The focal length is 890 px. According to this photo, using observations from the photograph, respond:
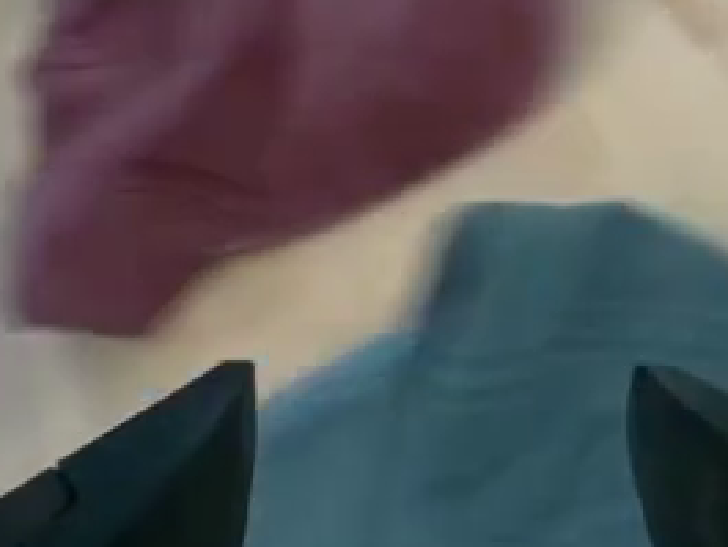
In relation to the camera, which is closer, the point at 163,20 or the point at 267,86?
the point at 267,86

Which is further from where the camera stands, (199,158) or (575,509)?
(199,158)

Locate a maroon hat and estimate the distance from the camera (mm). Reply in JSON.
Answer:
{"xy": [276, 53], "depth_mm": 243}

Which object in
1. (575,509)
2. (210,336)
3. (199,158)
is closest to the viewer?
(575,509)

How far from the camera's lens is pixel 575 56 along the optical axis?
0.859 ft

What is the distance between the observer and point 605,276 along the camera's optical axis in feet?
0.761

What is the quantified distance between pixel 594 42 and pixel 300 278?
113 millimetres

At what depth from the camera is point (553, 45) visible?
0.807ft

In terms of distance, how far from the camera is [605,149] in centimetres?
25.2

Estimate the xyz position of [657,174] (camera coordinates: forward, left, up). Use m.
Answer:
(0.245, -0.081, 0.027)

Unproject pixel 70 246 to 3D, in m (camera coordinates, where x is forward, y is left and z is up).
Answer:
(0.256, 0.085, 0.008)

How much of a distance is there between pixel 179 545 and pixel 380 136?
19.1 cm

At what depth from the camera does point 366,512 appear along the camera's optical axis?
23.8cm

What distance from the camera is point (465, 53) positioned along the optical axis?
244mm

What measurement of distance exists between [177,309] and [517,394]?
0.379ft

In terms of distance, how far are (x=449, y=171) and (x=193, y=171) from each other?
0.075m

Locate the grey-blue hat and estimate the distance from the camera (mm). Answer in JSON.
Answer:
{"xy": [578, 438], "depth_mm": 226}

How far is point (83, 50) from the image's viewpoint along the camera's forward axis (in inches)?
12.15

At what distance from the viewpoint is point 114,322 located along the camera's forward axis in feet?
0.899
